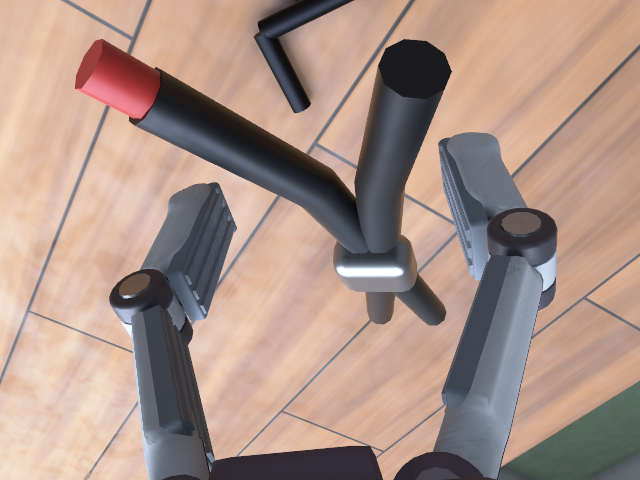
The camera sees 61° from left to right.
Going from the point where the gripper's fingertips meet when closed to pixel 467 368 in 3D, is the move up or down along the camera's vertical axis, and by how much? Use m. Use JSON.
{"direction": "down", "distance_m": 0.025}

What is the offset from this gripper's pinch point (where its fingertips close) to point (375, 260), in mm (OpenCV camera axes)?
(14, 13, 26)

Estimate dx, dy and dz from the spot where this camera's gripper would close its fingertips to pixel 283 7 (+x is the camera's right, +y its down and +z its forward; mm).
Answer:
(-22, -119, 162)

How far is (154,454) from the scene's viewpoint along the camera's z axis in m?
0.081

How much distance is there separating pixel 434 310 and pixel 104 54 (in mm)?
168

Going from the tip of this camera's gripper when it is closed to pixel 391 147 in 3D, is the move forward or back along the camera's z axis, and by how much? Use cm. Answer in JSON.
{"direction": "back", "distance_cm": 2.9}

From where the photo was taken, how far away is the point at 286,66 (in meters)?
0.301

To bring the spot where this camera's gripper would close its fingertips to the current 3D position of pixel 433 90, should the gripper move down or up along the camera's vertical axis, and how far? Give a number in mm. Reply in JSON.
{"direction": "up", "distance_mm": 17}

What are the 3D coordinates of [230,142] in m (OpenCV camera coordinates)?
(-0.018, -0.020, 0.108)

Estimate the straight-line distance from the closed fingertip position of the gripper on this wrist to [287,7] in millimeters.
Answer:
195

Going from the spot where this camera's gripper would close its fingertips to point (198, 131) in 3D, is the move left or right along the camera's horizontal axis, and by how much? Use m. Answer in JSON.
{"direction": "left", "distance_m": 0.026}

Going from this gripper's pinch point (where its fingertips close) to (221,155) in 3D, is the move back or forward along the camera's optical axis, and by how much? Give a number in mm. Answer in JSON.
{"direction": "back", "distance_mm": 21}

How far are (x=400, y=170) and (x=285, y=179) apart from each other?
0.026 meters

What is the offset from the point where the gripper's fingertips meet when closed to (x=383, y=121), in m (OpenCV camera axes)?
(0.009, -0.014, -0.035)

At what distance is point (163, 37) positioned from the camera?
0.996ft

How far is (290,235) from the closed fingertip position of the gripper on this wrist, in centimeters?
25.7

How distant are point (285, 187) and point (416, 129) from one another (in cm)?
3.7

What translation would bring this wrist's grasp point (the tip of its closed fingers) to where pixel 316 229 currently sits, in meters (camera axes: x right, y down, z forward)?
(-0.005, -0.001, 0.251)

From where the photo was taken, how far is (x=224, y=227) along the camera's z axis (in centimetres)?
13.9

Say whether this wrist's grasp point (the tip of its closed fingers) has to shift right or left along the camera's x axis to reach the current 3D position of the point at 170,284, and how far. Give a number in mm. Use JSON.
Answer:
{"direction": "left", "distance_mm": 35}
